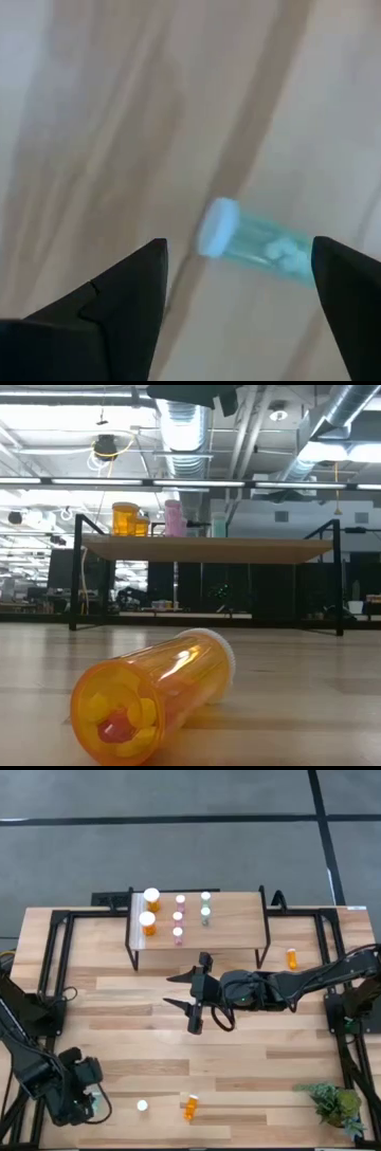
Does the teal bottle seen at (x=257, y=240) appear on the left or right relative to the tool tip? right
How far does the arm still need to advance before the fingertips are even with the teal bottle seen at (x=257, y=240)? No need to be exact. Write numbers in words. five centimetres
